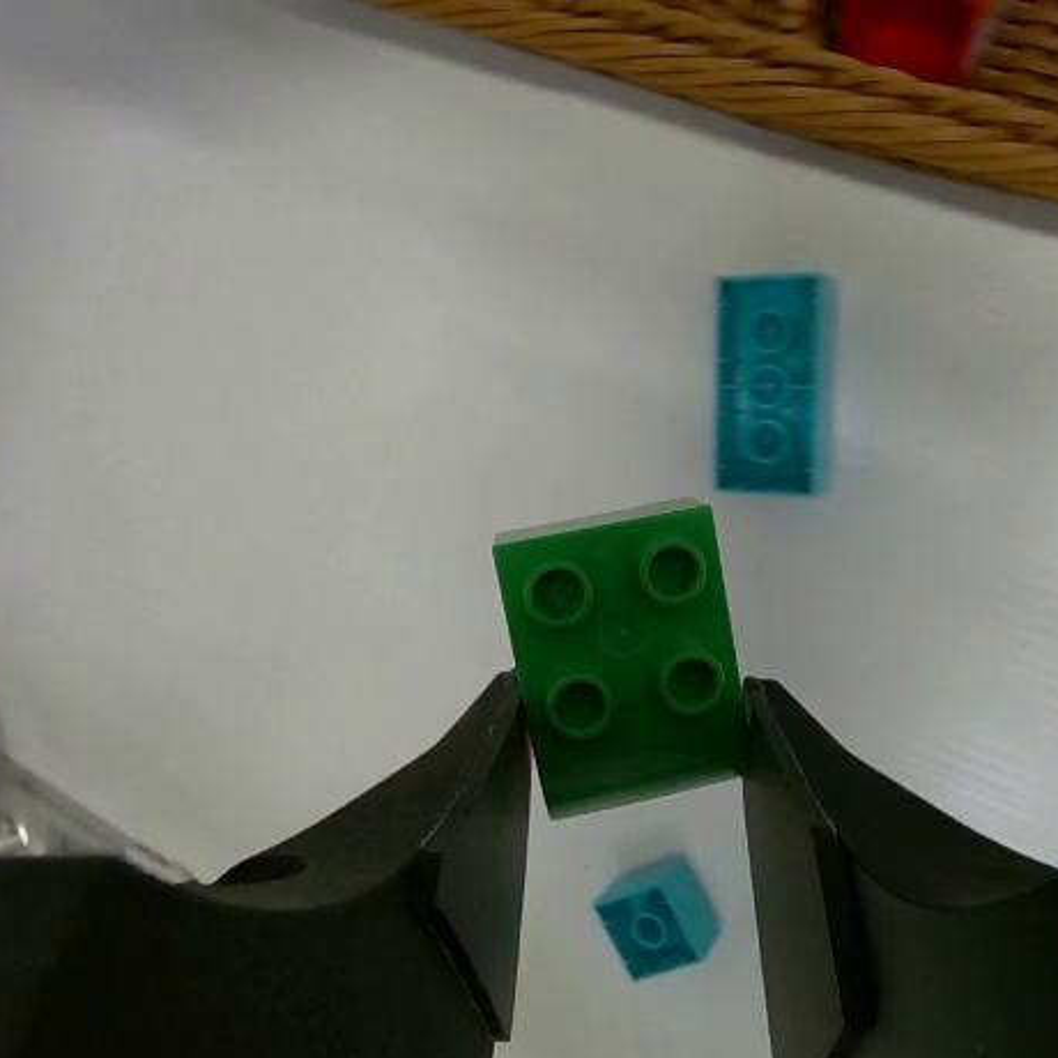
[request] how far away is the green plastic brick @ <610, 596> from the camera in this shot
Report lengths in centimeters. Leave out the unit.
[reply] 13.5
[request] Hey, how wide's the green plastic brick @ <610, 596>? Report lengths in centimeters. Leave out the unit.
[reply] 3.3
